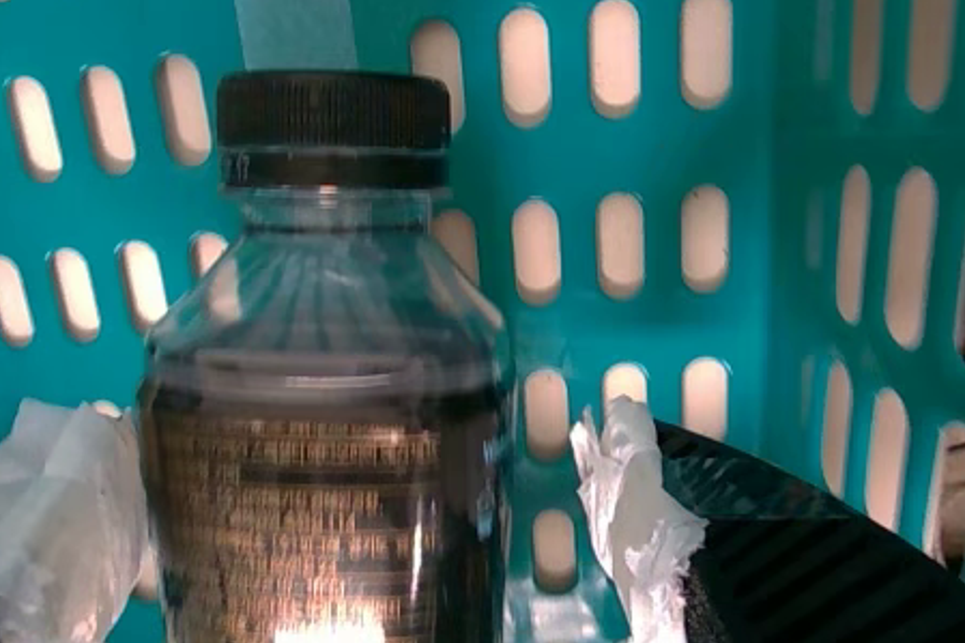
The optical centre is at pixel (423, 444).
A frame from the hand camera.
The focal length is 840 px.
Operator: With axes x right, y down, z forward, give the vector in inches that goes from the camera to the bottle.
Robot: (-0.6, -0.4, 5.1)
